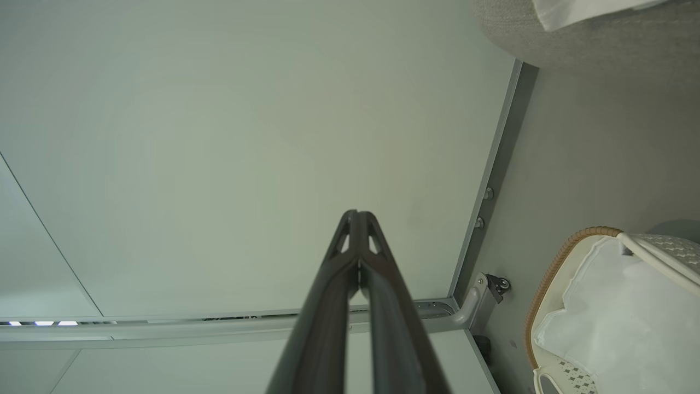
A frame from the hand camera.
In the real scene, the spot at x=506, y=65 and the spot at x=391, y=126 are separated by 27.6 cm, point to point.
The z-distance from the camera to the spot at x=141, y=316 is 82.5 cm.
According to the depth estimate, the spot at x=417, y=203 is 72.9 cm from the camera.
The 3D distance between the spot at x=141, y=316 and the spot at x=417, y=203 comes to 92.3 cm.
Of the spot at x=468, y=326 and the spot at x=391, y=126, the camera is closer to the spot at x=391, y=126.
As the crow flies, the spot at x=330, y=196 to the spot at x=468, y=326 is 56.9 cm.
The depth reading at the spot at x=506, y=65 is 57.0 cm.
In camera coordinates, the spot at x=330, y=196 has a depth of 69.7 cm.
